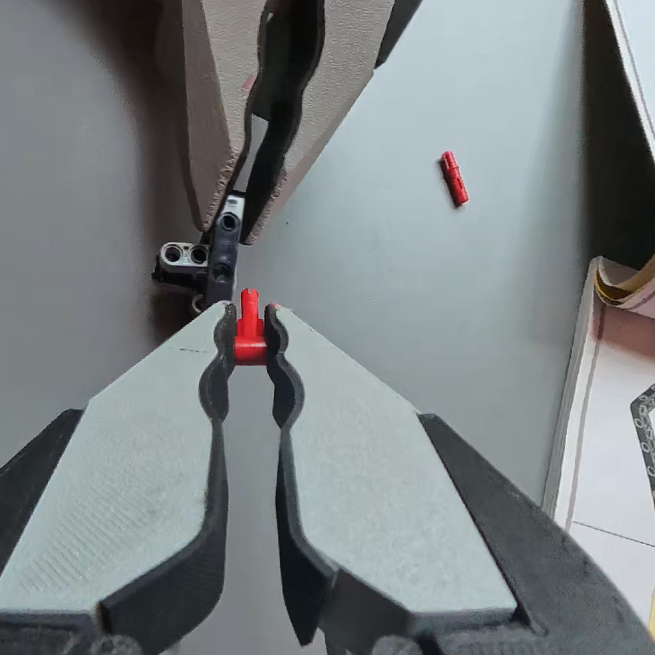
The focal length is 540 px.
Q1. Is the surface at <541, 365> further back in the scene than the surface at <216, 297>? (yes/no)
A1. Yes

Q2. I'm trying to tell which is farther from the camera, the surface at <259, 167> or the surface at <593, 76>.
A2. The surface at <593, 76>

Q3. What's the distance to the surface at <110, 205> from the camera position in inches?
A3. About 8.1 inches

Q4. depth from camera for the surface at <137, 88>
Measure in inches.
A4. About 8.6 inches

